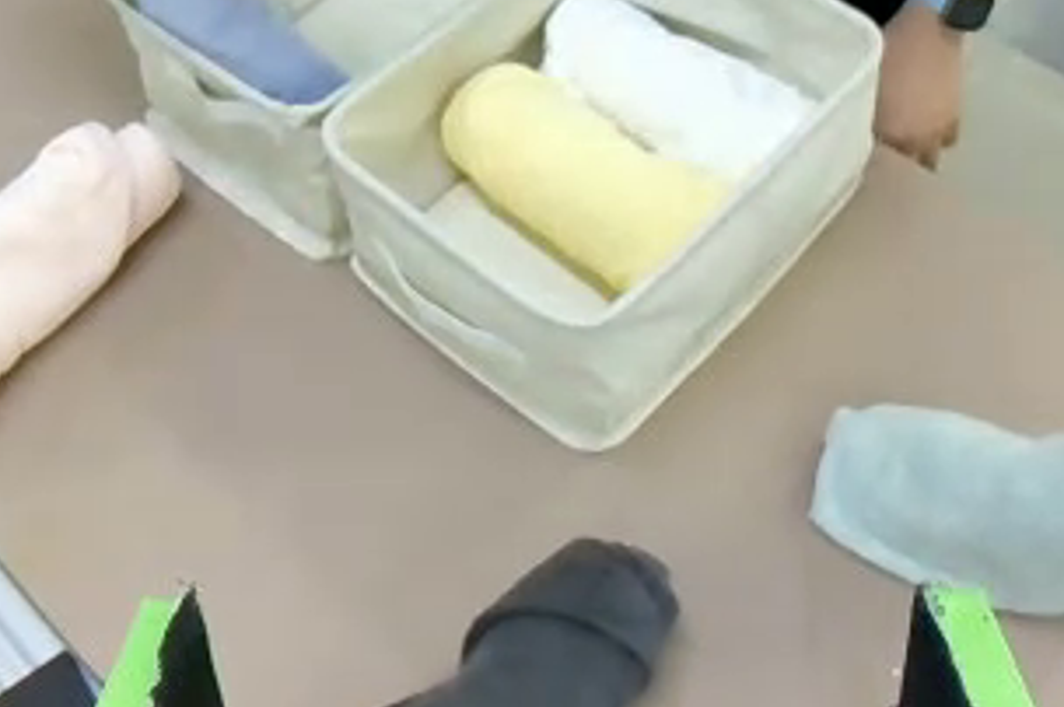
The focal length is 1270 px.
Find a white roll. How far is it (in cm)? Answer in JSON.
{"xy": [687, 96], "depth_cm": 77.2}
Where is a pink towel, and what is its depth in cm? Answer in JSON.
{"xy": [40, 250], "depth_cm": 75.8}
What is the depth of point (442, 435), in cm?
74.0
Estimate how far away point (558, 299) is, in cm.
78.7
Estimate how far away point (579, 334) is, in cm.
63.0
